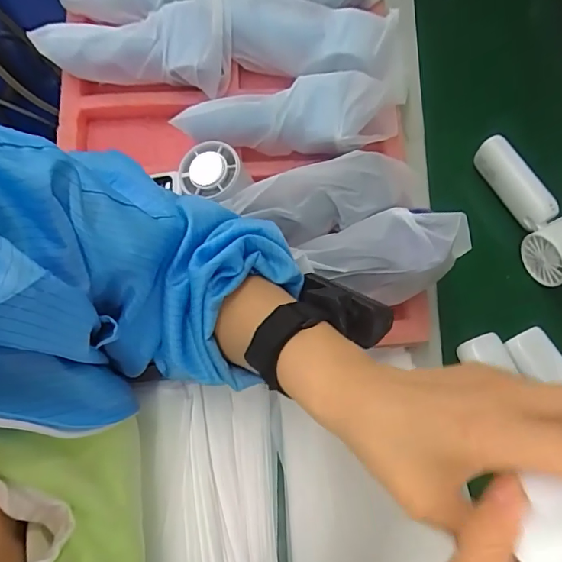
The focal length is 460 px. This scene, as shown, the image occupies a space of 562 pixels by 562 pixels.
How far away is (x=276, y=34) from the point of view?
479mm

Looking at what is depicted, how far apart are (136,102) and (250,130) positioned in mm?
129

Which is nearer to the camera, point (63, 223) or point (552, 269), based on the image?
point (63, 223)

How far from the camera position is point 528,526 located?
183 mm

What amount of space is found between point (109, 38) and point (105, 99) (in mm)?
54

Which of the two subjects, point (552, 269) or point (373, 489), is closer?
point (373, 489)

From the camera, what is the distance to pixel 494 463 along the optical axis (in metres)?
0.193

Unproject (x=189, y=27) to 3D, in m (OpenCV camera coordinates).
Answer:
(-0.083, -0.232, 0.455)

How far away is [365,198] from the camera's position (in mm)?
394

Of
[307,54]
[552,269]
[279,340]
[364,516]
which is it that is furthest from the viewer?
[307,54]

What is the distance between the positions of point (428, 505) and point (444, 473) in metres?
0.020

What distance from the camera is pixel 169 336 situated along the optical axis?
1.037 ft

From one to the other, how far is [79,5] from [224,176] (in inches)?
10.33

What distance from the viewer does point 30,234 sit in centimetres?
23.9

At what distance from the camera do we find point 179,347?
0.319 m

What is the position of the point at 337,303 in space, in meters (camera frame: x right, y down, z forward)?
(0.038, 0.016, 0.305)

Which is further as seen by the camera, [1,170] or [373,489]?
[373,489]

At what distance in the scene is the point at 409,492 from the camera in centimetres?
22.0

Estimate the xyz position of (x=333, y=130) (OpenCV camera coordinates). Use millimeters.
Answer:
(49, -134, 432)

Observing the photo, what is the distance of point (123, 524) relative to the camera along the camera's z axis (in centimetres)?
29.3

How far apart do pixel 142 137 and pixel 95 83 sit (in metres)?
0.063

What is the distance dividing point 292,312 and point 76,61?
1.114 ft

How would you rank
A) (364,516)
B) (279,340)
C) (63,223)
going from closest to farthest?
(63,223)
(279,340)
(364,516)
